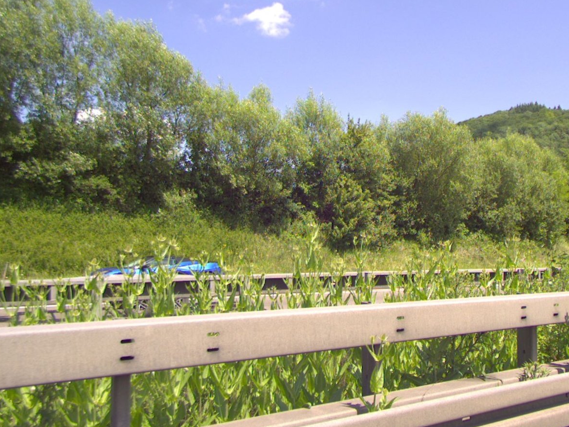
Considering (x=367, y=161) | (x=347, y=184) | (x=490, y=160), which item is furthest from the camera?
(x=490, y=160)

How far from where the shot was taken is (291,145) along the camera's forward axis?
27827 millimetres

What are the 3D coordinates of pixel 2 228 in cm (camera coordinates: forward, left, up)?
(2083, 1203, -63)

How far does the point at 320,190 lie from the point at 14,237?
723 inches

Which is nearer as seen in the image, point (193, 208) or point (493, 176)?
point (193, 208)

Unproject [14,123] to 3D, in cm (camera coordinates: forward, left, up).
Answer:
(2286, 1254, 397)

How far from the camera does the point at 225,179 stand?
29335 millimetres

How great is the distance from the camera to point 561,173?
45.3 m

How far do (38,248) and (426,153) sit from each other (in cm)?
2422

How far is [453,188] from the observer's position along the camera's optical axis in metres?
32.1

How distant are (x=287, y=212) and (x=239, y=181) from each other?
4736mm

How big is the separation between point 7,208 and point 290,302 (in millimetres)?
21394

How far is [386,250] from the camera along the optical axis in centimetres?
3081

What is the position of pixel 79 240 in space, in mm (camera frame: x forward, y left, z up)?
(21532, 9092, -1182)

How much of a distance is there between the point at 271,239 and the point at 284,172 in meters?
6.17

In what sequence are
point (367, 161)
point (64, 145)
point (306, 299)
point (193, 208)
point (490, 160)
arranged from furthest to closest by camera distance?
point (490, 160) → point (367, 161) → point (193, 208) → point (64, 145) → point (306, 299)

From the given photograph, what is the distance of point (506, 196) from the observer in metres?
38.0

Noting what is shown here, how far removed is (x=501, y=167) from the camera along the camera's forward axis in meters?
40.3

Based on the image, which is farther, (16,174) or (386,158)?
(386,158)

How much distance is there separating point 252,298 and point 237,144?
2311 centimetres

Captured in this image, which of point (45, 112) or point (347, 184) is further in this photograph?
point (347, 184)

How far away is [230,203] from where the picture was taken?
29226 millimetres

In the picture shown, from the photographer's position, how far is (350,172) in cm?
3084
